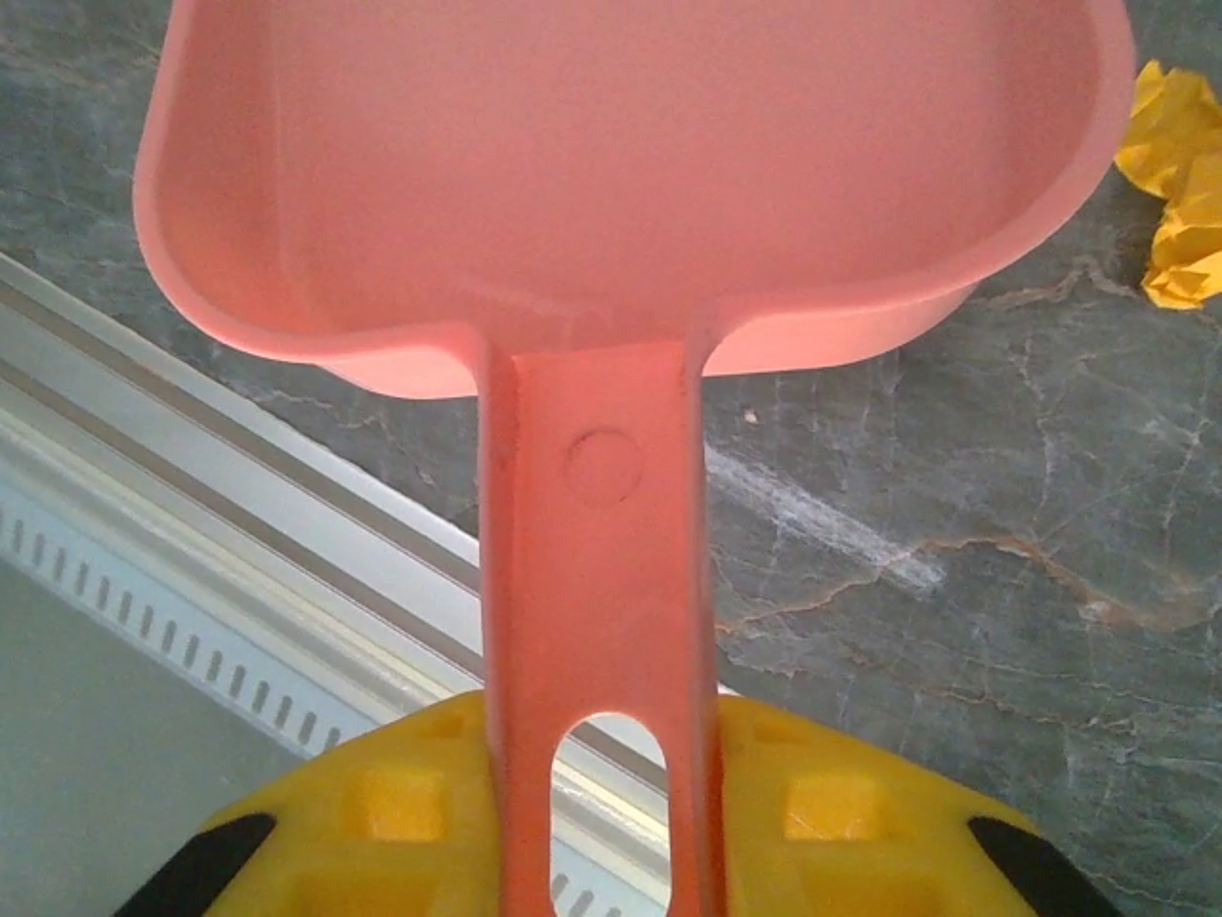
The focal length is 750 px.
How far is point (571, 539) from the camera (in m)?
0.085
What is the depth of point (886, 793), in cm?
6.6
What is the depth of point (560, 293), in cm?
11.9
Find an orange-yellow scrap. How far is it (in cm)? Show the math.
Pixel: (1180, 182)
Opposite edges: (1168, 69), (1168, 308)
Size in pixels = 308 - 69 = 239 px
True size: about 4.7 cm
Depth = focal length * true size / size in pixels = 750 * 4.7 / 239 = 14.7 cm
